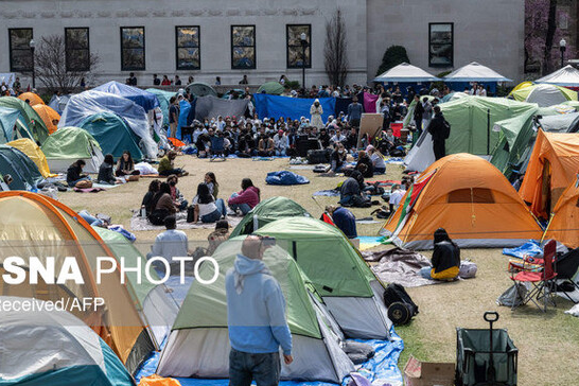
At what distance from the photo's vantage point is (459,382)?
9334 millimetres

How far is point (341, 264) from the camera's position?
11.6 m

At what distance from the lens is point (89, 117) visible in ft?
99.0

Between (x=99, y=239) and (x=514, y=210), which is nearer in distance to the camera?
(x=99, y=239)

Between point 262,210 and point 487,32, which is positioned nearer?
point 262,210

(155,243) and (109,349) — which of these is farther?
(155,243)

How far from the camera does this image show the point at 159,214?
18879mm

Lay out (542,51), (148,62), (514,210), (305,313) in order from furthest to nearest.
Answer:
1. (542,51)
2. (148,62)
3. (514,210)
4. (305,313)

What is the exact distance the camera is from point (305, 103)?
3777 cm

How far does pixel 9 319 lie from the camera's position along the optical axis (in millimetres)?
7224

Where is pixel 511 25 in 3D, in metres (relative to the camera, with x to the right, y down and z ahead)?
(11.81, -8.88, 51.28)

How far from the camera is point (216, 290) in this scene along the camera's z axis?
1005cm

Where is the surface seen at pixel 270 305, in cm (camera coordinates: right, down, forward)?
(-14, 86, 732)

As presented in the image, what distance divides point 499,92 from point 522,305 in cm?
3358

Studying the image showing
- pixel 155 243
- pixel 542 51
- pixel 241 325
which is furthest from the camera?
pixel 542 51

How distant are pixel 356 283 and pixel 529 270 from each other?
3.20 meters

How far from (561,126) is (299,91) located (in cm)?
2241

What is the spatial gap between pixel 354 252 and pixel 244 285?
470 centimetres

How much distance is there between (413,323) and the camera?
40.0 ft

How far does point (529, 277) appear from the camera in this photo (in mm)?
12906

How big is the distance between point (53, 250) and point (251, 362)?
3620 millimetres

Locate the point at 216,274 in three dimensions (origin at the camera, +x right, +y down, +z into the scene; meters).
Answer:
(-0.78, 0.87, 10.23)

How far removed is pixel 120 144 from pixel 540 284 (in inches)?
765
